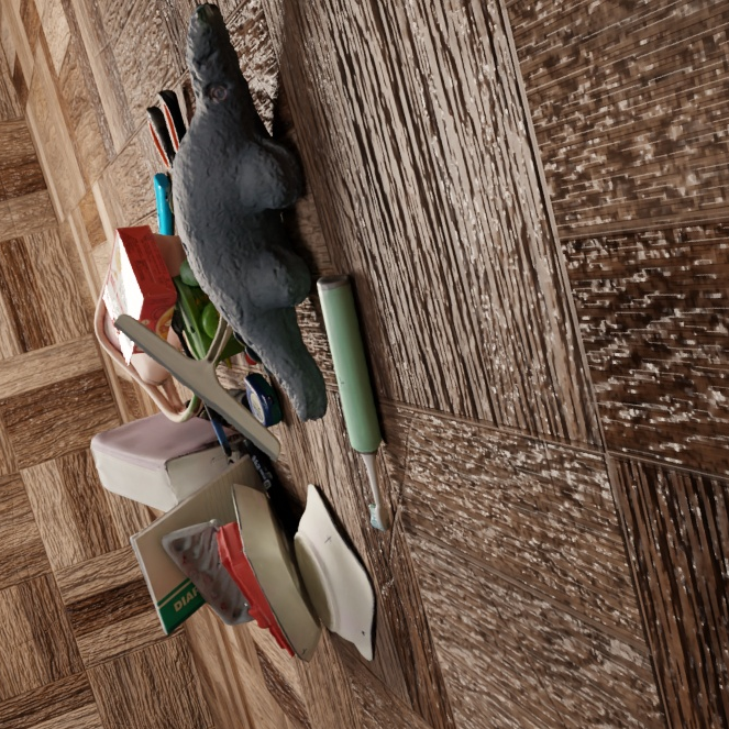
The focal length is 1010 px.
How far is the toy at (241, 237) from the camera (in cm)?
86.2
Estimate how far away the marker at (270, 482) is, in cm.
124.3
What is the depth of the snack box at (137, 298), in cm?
119.8
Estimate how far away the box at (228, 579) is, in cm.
120.6
